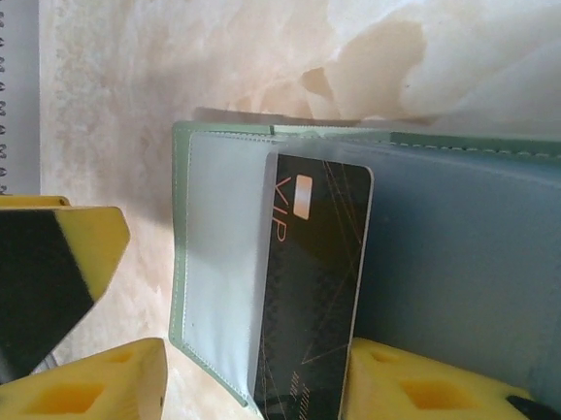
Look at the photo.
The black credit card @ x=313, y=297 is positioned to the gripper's right.
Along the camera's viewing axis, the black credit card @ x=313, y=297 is 8.9 cm out.
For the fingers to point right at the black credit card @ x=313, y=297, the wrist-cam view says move up.
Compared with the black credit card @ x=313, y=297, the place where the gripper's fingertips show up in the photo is lower.
